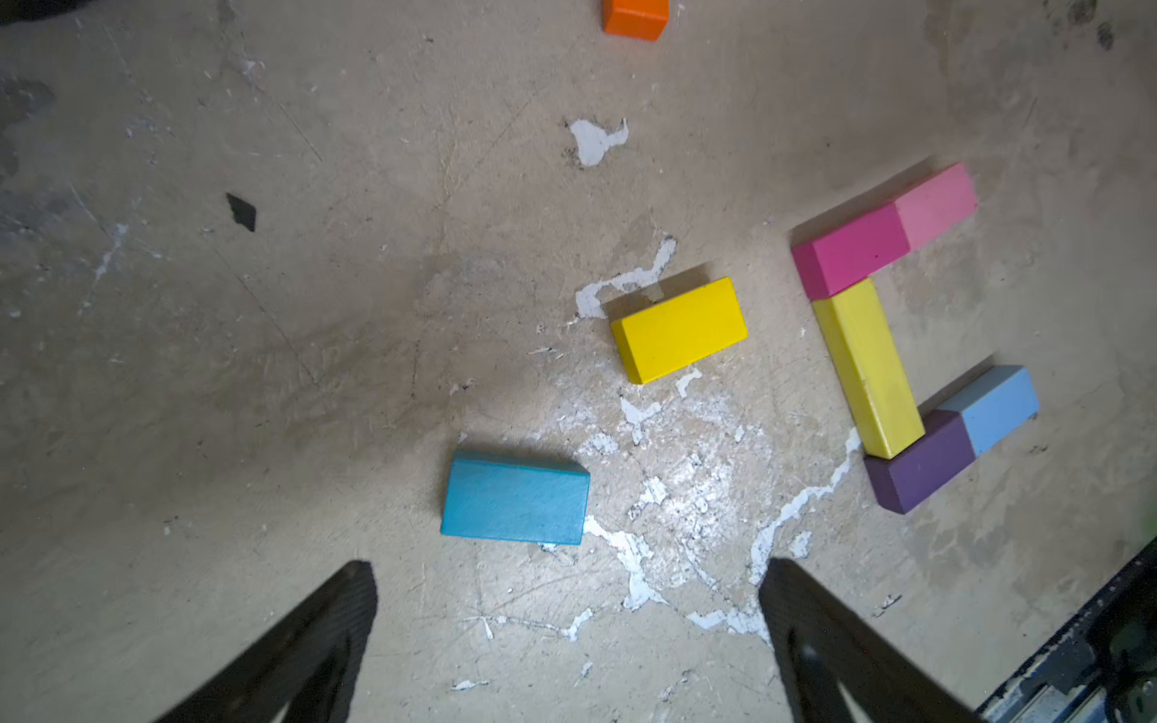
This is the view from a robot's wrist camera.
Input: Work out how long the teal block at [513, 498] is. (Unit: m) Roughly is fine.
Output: My estimate is 0.06 m.
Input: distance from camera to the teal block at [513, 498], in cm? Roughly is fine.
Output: The teal block at [513, 498] sits about 17 cm away.
